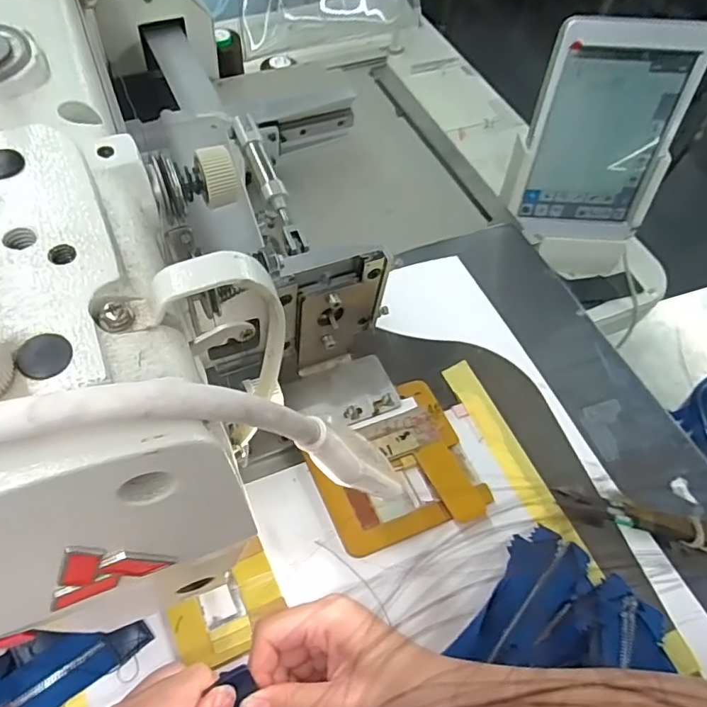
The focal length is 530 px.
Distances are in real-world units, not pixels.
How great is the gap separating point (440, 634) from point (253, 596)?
12.4cm

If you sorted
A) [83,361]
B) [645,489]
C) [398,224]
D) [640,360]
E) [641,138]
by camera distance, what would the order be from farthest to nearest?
1. [640,360]
2. [641,138]
3. [398,224]
4. [645,489]
5. [83,361]

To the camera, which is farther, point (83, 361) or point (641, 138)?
point (641, 138)

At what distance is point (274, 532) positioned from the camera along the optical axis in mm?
354

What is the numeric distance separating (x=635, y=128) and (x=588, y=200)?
0.08 meters

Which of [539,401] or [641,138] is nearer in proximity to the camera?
[539,401]

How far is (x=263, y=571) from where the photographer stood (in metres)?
0.34

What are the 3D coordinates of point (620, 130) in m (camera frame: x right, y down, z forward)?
(0.275, -0.229, 0.623)

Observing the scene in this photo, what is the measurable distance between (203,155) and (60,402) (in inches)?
4.48

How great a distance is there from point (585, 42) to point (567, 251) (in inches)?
8.62

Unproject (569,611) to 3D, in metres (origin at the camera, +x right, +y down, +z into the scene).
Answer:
(0.137, 0.168, 0.345)

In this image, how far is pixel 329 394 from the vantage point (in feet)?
1.34

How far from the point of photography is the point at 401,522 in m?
0.37

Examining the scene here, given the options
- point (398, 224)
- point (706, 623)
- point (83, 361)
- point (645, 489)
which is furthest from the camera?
point (398, 224)

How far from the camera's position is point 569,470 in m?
0.41

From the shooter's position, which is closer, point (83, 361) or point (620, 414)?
point (83, 361)

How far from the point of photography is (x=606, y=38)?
1.843ft

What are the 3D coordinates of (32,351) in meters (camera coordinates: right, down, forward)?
(-0.077, 0.000, 0.120)

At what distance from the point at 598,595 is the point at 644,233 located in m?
2.11

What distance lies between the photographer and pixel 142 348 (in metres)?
0.13

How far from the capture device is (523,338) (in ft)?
1.56

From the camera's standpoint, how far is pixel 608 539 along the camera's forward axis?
383mm

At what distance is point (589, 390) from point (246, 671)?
0.34 meters
